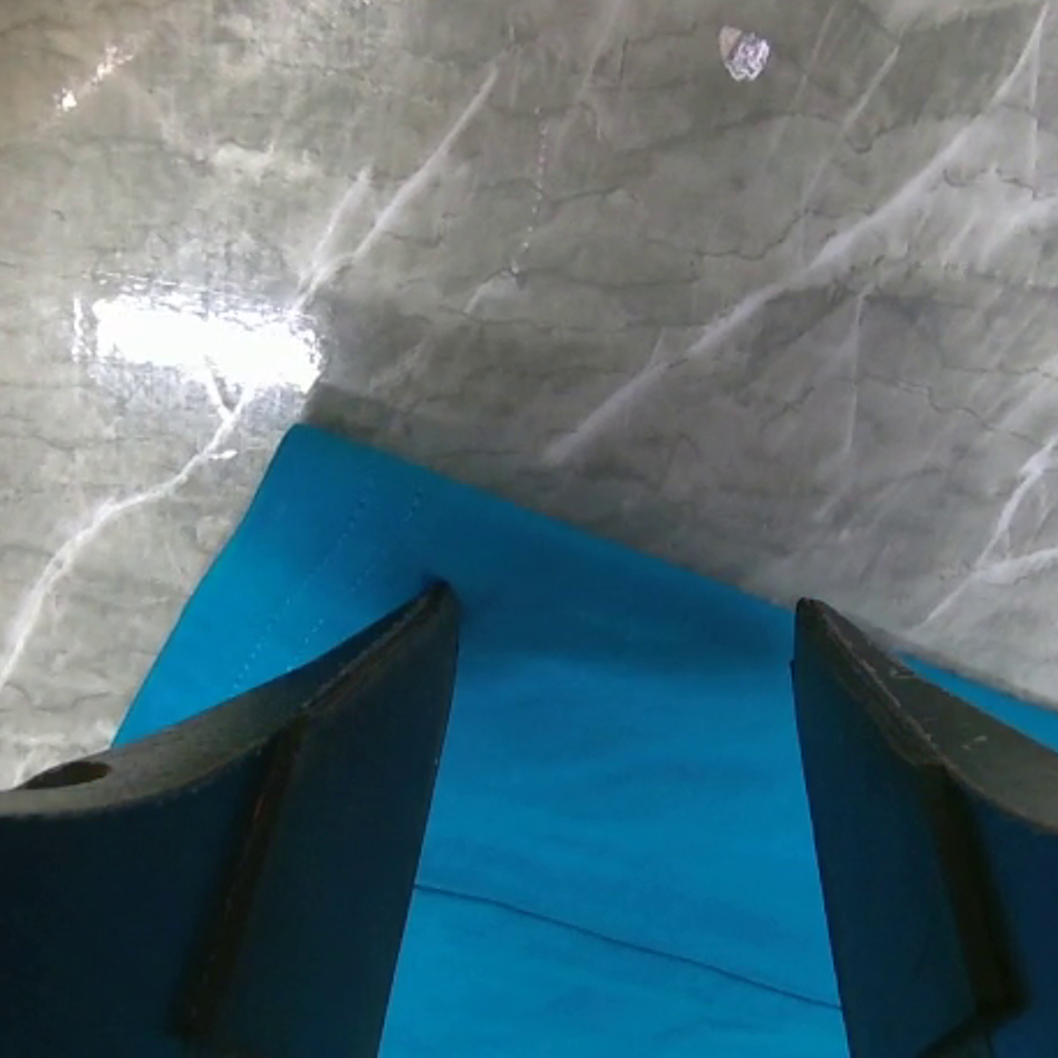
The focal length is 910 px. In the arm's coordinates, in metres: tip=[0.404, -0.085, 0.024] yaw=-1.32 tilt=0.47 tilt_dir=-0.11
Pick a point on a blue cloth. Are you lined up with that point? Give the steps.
Blue cloth: at (619, 901)
Going straight down, the gripper lands at: (616, 587)
Offset right in the image ≈ 0.000 m
Offset up in the image ≈ -0.084 m
Image right, in the arm's axes = (cos(yaw), sin(yaw)) = (cos(-1.32), sin(-1.32)) = (0.248, -0.969)
Image up, in the arm's axes = (-sin(yaw), cos(yaw)) = (0.969, 0.248)
Move = offset right × image right + offset up × image up = 0.000 × (0.248, -0.969) + (-0.084) × (0.969, 0.248) = (-0.081, -0.021) m
New position = tip + move = (0.404, -0.085) + (-0.081, -0.021) = (0.323, -0.106) m
Distance to move = √((-0.081)² + (-0.021)²) = 0.084 m
Lined up (within 0.02 m)? 0.084 ≥ 0.02, so no
